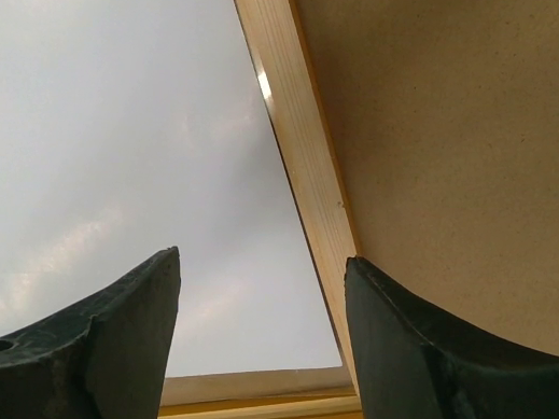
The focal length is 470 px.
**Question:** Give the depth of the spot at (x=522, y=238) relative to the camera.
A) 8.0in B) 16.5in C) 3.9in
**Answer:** A

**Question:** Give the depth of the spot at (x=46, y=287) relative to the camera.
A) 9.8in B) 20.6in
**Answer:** A

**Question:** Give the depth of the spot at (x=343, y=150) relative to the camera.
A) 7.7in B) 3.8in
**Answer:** A

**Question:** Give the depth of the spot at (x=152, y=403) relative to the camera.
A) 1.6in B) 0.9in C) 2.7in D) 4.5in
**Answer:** D

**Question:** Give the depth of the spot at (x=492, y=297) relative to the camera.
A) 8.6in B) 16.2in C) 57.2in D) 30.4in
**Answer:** A

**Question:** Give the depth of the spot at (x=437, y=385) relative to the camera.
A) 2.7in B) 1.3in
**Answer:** A

